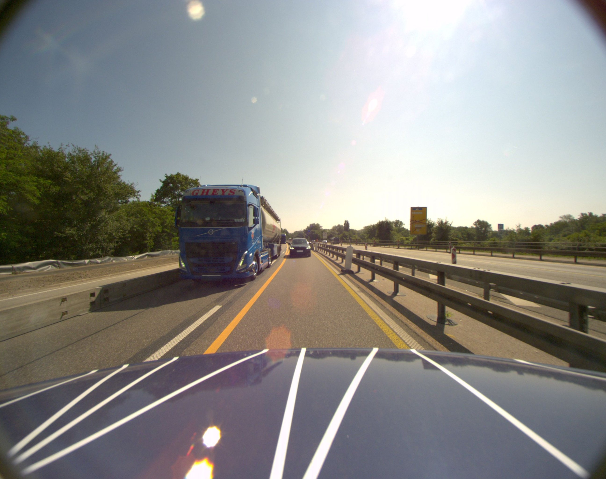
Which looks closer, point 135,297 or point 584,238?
point 135,297

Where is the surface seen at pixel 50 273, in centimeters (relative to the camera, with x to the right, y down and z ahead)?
(-1340, 164, 1125)

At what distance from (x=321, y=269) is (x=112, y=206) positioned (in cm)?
1670

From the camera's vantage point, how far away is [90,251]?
1673cm

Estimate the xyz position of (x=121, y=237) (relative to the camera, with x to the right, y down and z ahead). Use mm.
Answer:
(-15634, -415, 18217)

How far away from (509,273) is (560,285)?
278 cm

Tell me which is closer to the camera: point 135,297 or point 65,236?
point 135,297

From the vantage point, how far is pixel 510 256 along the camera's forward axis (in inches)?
729

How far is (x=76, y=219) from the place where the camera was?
14713mm

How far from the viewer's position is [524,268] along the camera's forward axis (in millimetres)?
12540

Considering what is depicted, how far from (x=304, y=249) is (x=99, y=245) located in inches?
629

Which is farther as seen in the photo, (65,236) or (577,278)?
(65,236)

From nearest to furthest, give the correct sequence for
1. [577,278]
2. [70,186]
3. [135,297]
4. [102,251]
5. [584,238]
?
[135,297] → [577,278] → [70,186] → [102,251] → [584,238]

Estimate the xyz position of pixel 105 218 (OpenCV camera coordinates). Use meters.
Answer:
(-14.58, -1.72, 15.59)

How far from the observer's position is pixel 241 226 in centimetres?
717

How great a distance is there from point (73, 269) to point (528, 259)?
1227 inches

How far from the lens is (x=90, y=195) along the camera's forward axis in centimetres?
1669

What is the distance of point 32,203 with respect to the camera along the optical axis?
41.6 ft

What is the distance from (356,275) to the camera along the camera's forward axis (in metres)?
9.27

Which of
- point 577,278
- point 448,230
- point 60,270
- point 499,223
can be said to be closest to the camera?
point 577,278

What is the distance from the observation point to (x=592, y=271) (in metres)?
10.9

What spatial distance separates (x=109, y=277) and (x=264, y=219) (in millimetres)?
8058

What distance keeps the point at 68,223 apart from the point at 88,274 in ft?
25.6
